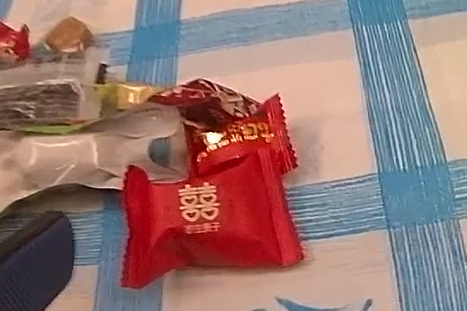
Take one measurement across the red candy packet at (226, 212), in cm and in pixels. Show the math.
Physical span: about 6.2 cm
Edges: (127, 227), (286, 203)
Span in the image = sqrt((286 - 127)^2 + (227 - 203)^2) = 161 px
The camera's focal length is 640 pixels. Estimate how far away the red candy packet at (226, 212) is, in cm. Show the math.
Depth = focal length * physical span / span in the image = 640 * 6.2 / 161 = 24.6 cm
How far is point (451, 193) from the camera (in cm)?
24.8
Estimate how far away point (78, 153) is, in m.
0.268
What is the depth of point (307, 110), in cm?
29.0
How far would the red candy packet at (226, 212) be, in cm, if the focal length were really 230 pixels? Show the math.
Depth = focal length * physical span / span in the image = 230 * 6.2 / 161 = 8.9 cm
